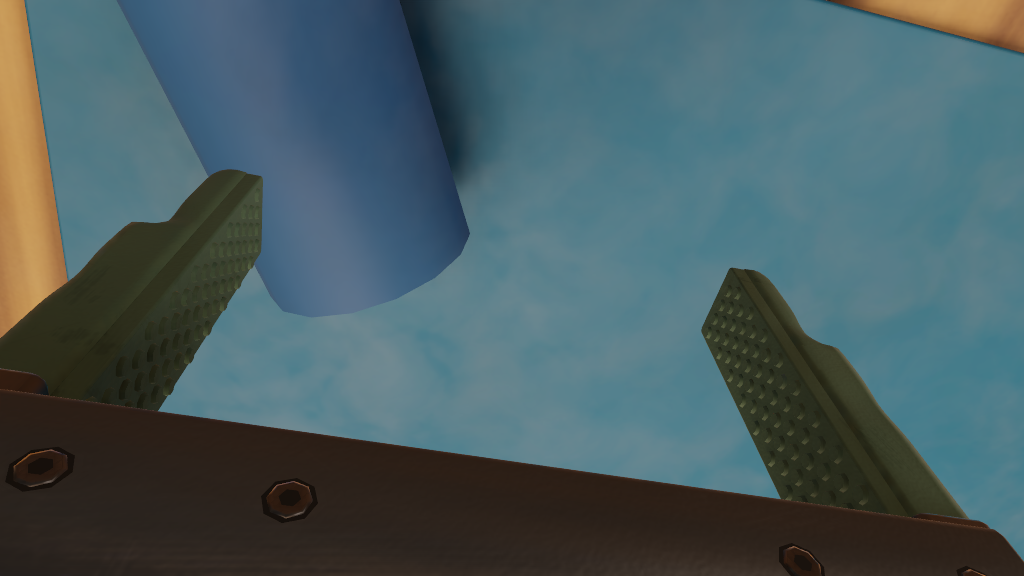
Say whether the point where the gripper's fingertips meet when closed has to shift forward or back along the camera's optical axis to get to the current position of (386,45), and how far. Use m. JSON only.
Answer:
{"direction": "forward", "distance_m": 0.037}

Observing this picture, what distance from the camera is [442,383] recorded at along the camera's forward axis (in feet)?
1.095

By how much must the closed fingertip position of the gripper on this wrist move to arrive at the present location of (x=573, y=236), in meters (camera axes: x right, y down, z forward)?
(0.031, -0.017, 0.138)

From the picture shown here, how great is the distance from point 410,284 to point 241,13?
3.70 inches

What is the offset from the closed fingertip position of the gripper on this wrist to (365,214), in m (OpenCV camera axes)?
(-0.043, -0.016, 0.046)

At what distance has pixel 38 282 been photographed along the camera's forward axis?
1.000 ft

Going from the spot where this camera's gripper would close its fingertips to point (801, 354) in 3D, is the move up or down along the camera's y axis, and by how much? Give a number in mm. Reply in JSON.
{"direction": "down", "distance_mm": 20}

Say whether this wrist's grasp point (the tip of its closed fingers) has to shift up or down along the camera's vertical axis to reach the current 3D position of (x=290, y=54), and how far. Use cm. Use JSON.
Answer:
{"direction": "up", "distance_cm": 5.6}

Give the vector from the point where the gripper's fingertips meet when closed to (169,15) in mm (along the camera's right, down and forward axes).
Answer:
(-87, -64, 14)

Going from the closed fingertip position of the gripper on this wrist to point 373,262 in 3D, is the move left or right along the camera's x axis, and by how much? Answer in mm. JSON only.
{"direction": "left", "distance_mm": 42}

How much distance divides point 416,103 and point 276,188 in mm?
52

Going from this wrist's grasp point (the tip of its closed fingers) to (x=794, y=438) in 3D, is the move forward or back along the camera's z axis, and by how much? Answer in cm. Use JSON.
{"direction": "back", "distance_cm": 3.5}

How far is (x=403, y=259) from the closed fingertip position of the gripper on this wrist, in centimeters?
6.8

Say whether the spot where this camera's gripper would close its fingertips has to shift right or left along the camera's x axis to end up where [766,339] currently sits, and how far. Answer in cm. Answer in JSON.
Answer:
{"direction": "right", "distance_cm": 5.6}

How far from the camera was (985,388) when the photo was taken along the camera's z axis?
346mm

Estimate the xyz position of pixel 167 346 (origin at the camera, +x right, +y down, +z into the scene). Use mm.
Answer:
(-55, 9, 101)

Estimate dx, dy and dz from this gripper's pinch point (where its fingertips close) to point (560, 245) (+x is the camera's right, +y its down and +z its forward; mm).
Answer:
(25, -13, 140)

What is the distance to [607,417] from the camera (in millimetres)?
350

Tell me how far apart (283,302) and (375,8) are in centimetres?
10.2

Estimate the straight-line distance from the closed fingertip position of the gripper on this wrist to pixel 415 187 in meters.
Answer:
0.067
